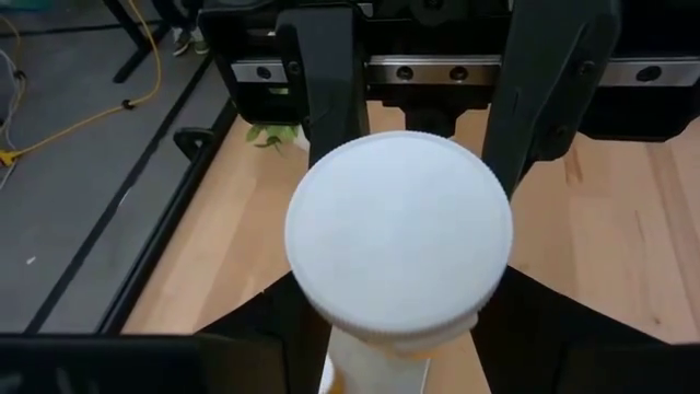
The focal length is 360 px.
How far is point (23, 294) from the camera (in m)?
1.635
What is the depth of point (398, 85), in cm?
14.6
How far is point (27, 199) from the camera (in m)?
2.008
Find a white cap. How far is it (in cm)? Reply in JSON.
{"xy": [399, 228], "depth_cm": 7.4}
